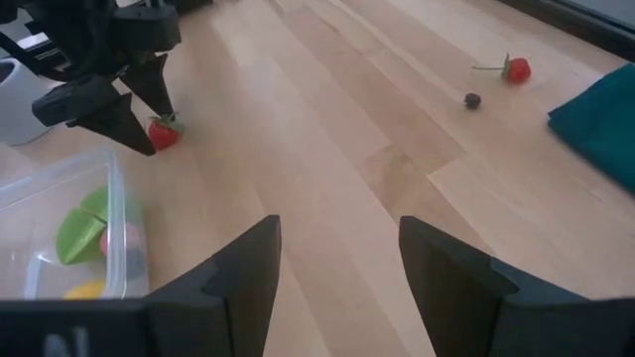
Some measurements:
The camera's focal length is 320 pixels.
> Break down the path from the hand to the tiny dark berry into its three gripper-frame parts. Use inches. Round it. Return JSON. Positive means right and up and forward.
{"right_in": 6, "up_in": 1, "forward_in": 9}
